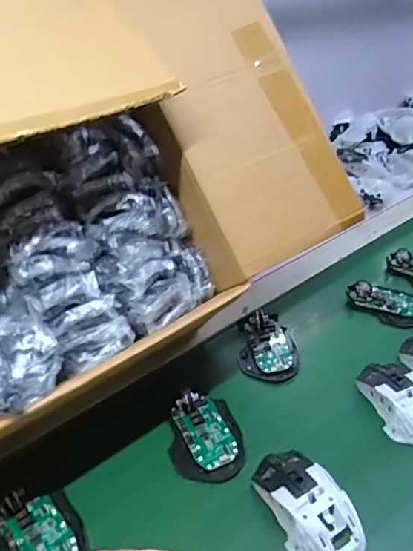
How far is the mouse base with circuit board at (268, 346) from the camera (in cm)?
61.8
